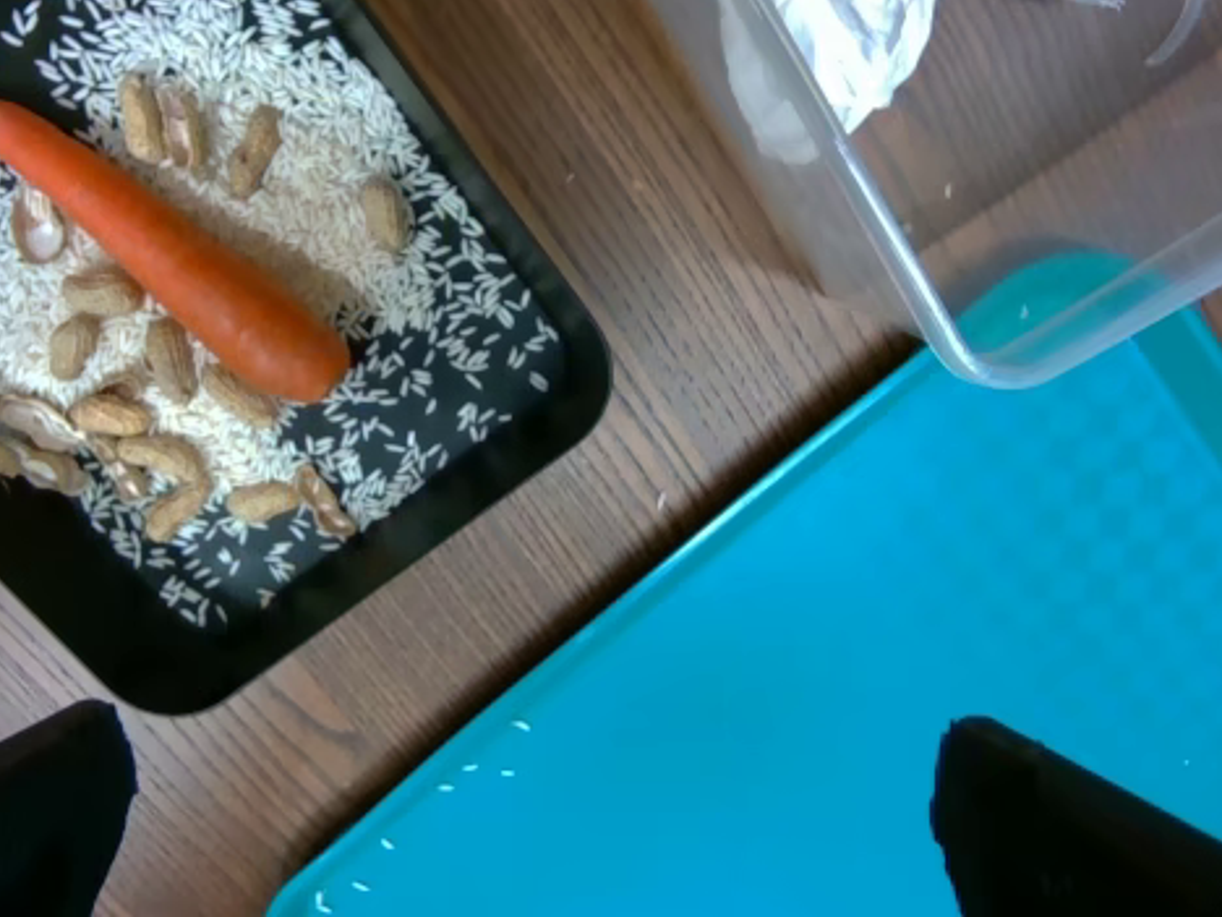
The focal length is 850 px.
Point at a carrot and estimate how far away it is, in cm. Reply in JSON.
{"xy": [223, 293], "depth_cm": 24.6}
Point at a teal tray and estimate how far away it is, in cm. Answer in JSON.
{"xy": [1050, 560], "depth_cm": 31.0}
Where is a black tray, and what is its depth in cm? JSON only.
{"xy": [163, 664], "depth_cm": 28.2}
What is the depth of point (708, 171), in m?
0.272
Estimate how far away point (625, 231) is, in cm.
27.5
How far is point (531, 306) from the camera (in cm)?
27.6
